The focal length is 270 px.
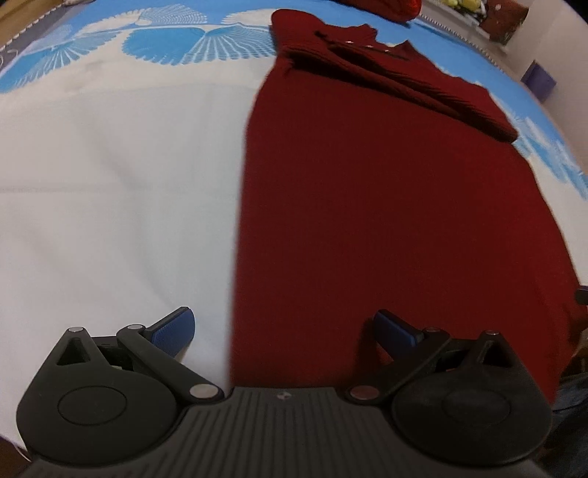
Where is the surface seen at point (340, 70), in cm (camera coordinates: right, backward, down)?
(6.2, -27.8, -21.2)

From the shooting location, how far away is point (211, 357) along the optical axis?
14.2 cm

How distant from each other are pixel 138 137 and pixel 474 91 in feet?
1.819

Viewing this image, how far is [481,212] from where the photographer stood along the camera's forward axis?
0.761 feet

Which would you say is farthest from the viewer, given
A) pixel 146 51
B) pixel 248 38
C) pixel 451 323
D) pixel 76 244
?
pixel 248 38

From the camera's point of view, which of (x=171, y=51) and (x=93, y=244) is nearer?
(x=93, y=244)

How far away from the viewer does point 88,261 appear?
0.147m

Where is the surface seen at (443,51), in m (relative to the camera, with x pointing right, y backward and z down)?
(0.504, -0.611, -0.631)

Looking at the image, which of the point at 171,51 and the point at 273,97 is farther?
the point at 171,51

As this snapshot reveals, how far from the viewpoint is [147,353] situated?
0.075m

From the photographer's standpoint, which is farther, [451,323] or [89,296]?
[451,323]

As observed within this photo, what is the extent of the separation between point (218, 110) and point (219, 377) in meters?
0.225

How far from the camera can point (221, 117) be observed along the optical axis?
227mm

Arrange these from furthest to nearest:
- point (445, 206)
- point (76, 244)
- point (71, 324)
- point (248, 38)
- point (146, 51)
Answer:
point (248, 38) → point (146, 51) → point (445, 206) → point (76, 244) → point (71, 324)

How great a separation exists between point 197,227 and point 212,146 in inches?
3.00

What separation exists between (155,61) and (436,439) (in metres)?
0.400

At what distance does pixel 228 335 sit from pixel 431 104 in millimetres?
375

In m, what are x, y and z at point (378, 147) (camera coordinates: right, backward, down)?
(0.083, -0.230, -0.091)

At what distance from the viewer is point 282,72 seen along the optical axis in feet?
0.833

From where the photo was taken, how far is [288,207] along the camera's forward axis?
0.188 meters

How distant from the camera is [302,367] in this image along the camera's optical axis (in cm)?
14.5

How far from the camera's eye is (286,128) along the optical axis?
0.215 m

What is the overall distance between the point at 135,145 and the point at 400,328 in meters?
0.232
